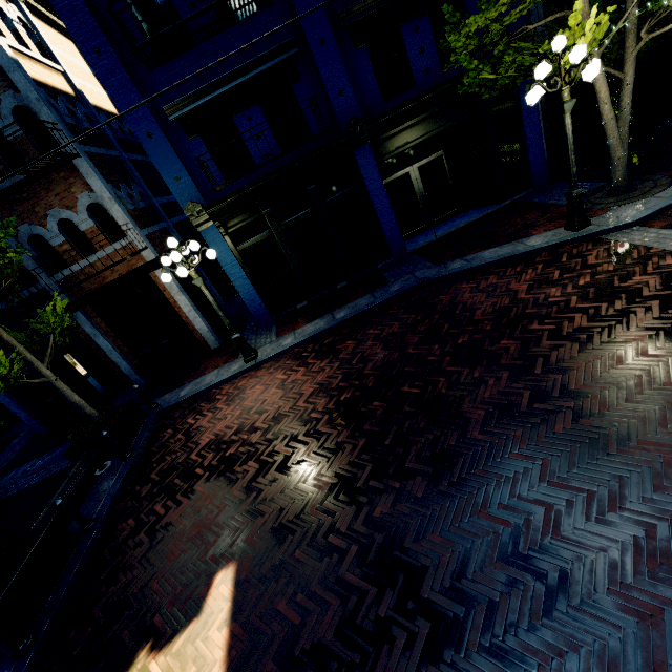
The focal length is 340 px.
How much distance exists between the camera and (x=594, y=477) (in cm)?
356

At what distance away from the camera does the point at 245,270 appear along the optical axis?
10.6m

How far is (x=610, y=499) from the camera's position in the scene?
3.34 meters

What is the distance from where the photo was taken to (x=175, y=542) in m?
5.32

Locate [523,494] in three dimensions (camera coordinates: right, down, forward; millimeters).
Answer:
(2079, 1753, 3727)

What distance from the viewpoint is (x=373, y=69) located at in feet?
30.1

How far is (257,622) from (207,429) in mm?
4531

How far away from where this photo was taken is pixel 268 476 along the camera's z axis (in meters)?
5.64

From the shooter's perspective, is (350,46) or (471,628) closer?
(471,628)

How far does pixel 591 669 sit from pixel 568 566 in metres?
0.70

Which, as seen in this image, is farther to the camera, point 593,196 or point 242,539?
point 593,196

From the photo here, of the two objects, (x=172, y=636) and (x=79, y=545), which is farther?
(x=79, y=545)

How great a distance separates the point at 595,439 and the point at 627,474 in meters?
0.47

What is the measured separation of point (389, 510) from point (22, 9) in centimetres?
1605

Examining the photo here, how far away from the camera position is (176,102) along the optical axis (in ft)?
28.0

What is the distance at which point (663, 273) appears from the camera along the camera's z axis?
5.58 meters

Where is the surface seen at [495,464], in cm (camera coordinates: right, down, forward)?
(196, 158, 414)

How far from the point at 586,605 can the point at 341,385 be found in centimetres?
467

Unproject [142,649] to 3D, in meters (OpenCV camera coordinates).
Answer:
(-2.38, 3.86, 4.13)

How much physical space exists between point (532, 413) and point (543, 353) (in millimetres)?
1252

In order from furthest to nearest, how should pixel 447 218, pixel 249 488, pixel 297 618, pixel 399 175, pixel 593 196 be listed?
pixel 447 218 > pixel 399 175 > pixel 593 196 > pixel 249 488 > pixel 297 618

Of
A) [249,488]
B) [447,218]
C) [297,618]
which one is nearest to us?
[297,618]

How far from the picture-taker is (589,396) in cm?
434
